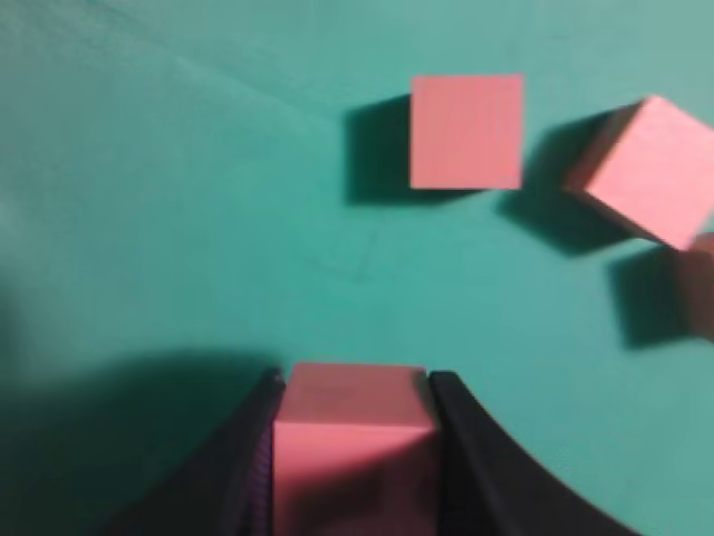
Q: Measure the width of the cube at column 466, row 117 from the image. Give it in mm. Digits only.
A: 31
